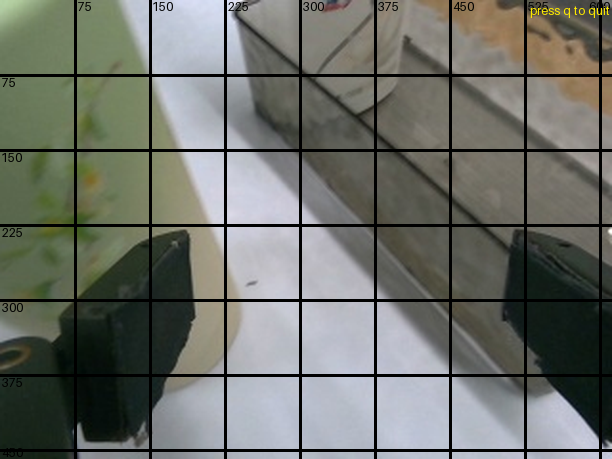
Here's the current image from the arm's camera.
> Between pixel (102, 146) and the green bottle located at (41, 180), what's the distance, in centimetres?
1.4
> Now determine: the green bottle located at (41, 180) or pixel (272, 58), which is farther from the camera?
pixel (272, 58)
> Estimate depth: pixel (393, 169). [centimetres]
18.8
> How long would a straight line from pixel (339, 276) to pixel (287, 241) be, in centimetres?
3.8
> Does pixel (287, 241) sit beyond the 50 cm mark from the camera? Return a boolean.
False
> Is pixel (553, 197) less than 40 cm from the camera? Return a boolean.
True
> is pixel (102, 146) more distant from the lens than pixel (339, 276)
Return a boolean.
False
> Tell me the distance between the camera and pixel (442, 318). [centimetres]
22.0
